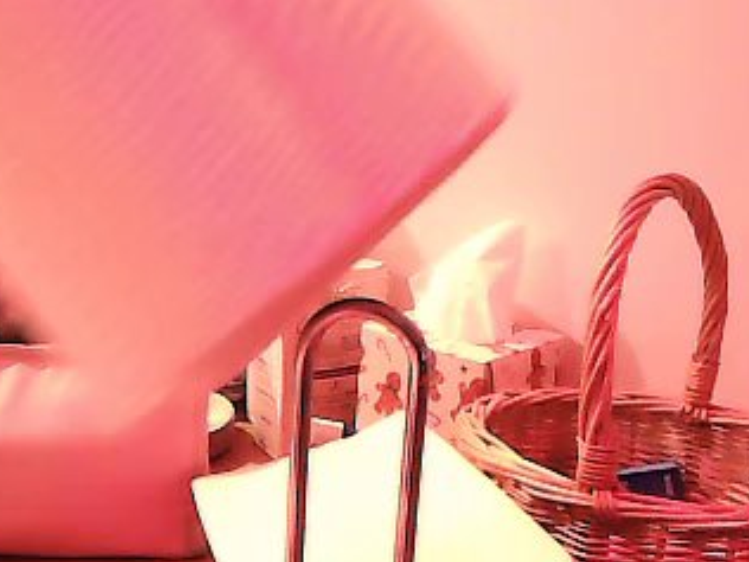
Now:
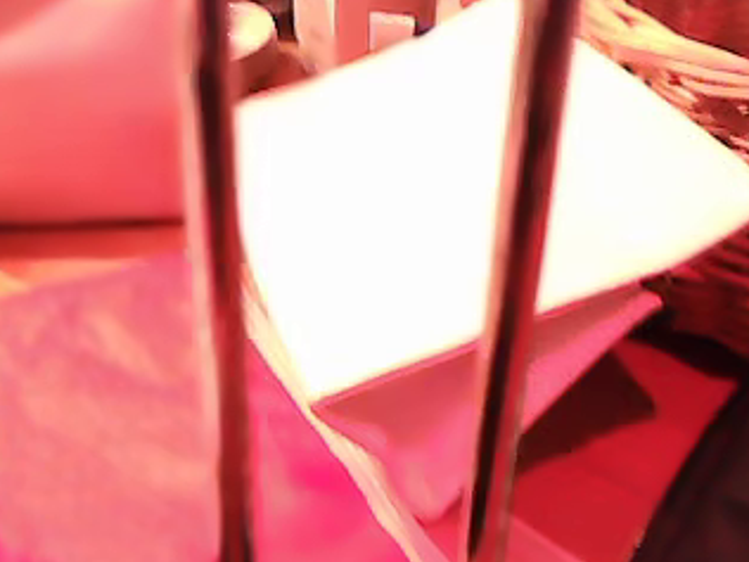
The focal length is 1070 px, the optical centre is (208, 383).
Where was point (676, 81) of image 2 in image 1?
[517, 486]
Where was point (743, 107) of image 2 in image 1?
[560, 507]
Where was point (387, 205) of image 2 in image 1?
[329, 558]
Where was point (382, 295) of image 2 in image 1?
out of view
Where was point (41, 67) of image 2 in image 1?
[74, 444]
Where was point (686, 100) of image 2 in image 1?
[524, 499]
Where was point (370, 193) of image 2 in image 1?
[317, 549]
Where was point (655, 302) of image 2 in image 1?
out of view
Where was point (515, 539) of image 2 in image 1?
out of view
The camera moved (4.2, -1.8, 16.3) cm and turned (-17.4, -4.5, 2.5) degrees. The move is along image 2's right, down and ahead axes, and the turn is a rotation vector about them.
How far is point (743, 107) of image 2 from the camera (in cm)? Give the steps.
Same point in image 1: (560, 507)
Lens distortion: small
With the camera's turn undone = (560, 507) rotated by (17.4, 4.5, -2.5) degrees = (660, 160)
Shift in x = 660 - 743 = -83 px
Pixels from centre = 660 - 208 = 452 px
Depth = (focal length * move right - pixels from centre * move ahead) / shift = (1070 * 4.2 - 452 * 16.3) / (-83) = (4494 - 7367.6) / (-83) = -2873.6 / (-83) = 34.6 cm
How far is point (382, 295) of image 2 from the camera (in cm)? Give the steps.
Same point in image 1: out of view, so can't triangulate
Estimated depth ~ 35.0 cm
